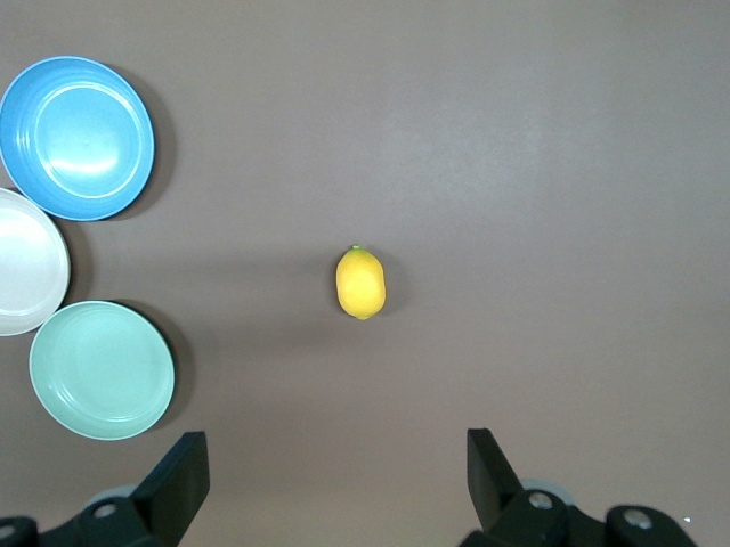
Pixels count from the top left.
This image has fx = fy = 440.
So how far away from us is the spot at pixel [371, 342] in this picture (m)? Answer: About 0.595 m.
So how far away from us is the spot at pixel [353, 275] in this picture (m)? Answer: About 0.527 m.
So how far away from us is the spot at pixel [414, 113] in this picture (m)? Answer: About 0.548 m.
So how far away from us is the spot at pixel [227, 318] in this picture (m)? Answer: About 0.597 m.
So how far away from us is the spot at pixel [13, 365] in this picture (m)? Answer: About 0.618 m.
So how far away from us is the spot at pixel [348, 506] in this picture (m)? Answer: About 0.632 m.
